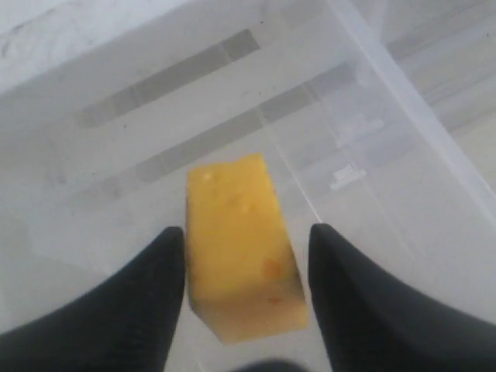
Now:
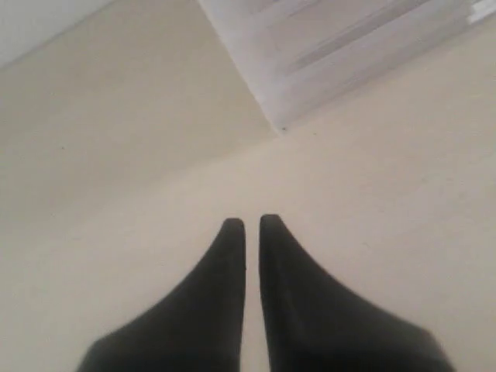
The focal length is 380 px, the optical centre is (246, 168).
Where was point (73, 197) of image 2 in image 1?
out of view
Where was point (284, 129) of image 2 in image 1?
hidden
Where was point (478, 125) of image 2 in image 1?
hidden
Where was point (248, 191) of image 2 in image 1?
hidden
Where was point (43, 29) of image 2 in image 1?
out of view
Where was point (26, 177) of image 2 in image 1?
out of view
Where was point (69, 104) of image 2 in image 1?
out of view
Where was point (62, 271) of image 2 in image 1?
out of view
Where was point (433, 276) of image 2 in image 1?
out of view
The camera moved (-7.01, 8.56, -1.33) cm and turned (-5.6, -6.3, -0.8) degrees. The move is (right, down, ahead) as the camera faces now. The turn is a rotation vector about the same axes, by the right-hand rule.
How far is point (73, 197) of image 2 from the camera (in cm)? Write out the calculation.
Same point in image 1: out of view, so can't triangulate
Depth ≈ 39.3 cm
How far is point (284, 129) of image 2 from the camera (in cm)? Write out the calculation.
Same point in image 1: hidden, so can't triangulate
Depth ≈ 34.9 cm
